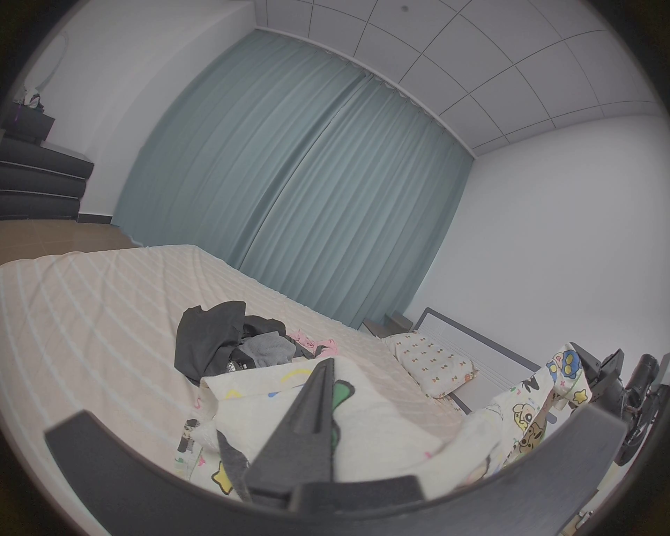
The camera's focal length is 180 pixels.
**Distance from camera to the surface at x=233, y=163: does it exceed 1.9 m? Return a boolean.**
false

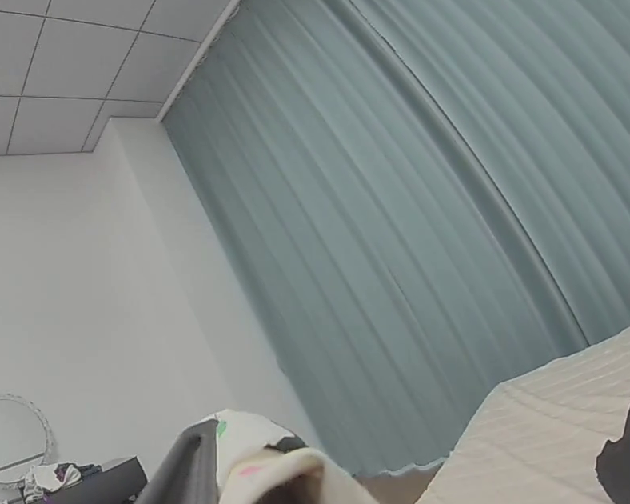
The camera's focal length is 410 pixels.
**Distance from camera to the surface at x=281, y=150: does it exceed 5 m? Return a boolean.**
false

